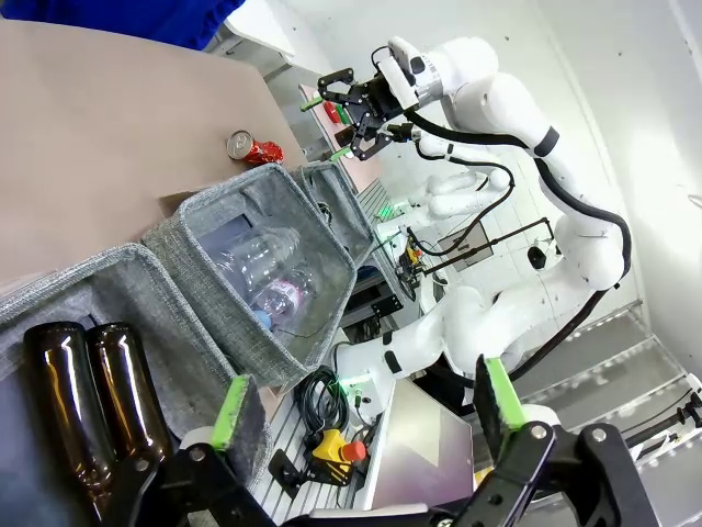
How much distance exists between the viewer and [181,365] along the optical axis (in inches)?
13.32

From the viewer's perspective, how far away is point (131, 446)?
25.7 centimetres

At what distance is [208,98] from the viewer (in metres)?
0.664

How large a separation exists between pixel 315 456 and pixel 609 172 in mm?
3948

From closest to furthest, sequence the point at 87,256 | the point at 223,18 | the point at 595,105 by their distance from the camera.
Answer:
the point at 87,256 → the point at 223,18 → the point at 595,105

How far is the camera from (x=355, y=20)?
324.3 centimetres

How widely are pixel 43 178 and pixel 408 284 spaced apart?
2100mm

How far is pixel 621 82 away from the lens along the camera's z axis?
2.365 metres

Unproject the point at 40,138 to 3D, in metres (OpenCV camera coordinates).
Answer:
(-0.315, -0.132, 0.300)

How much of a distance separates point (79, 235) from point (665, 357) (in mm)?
4603

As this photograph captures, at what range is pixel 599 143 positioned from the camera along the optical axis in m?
3.221

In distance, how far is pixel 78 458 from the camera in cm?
21.3

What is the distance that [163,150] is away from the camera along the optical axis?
49.1 centimetres

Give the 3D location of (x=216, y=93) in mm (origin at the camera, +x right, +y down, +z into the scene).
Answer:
(-263, -343, 698)

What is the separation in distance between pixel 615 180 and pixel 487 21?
198.5 cm

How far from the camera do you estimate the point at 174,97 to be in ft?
1.841

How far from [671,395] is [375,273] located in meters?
3.105

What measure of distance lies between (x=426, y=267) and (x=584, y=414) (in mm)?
2324

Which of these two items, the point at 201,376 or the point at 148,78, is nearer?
the point at 201,376

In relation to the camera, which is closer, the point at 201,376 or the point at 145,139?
the point at 201,376

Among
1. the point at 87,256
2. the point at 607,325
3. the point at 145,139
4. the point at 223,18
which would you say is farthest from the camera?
the point at 607,325

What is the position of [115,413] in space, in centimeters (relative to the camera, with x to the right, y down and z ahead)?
(-18.5, 11.3, 26.0)
